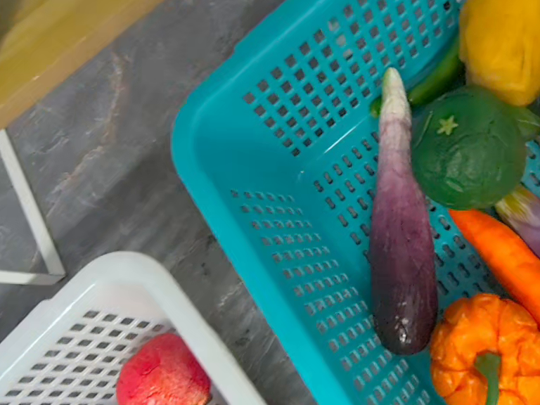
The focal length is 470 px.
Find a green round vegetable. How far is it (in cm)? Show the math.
Location: (470, 153)
Edges: (416, 130), (524, 170)
Size in pixels = sqrt((524 - 416)^2 + (170 - 130)^2) = 115 px
Actual size ≈ 6.4 cm
Distance from the camera = focal length * actual size / size in pixels = 470 * 6.4 / 115 = 26.2 cm
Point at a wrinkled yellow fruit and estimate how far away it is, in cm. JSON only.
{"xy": [512, 15], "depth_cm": 26.8}
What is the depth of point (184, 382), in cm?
29.1
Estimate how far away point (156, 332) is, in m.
0.320
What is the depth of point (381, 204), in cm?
30.4
